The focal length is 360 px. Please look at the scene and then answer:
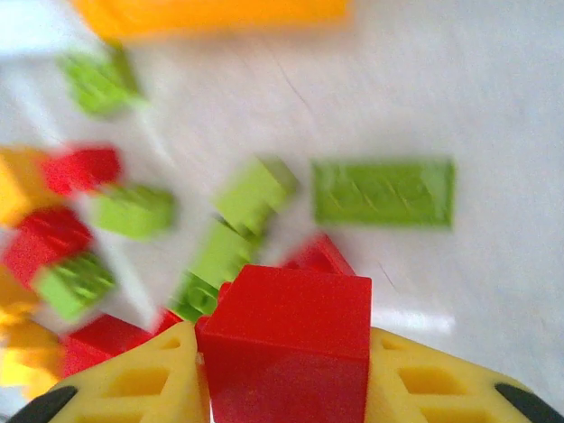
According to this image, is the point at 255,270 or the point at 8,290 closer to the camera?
the point at 255,270

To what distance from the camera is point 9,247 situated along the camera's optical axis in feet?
0.69

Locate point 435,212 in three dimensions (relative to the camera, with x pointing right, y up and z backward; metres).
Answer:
(0.069, 0.000, -0.161)

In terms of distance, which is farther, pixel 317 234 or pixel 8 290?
pixel 8 290

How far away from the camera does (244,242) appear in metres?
0.17

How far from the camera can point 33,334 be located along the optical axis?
0.25 metres

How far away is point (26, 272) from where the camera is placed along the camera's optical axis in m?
0.21

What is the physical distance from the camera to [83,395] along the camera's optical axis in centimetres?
6.0

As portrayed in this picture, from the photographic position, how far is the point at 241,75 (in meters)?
0.19

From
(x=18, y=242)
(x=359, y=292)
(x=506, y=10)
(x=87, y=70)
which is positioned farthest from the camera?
(x=18, y=242)

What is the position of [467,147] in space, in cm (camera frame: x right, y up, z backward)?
(8.5, 2.9, -16.3)

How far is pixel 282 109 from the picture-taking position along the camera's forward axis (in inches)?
7.22

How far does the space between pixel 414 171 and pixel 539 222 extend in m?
0.06

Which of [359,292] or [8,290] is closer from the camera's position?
[359,292]

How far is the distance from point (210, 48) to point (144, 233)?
0.10m

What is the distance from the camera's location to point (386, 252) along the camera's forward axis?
0.595 feet

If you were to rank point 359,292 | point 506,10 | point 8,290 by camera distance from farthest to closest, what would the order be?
1. point 8,290
2. point 506,10
3. point 359,292

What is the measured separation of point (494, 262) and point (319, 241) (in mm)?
84

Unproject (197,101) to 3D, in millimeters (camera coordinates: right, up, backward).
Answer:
(-47, 61, -196)

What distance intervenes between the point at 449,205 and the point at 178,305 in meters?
0.15

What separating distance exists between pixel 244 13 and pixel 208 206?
0.10 meters

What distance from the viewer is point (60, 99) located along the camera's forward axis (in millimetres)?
220
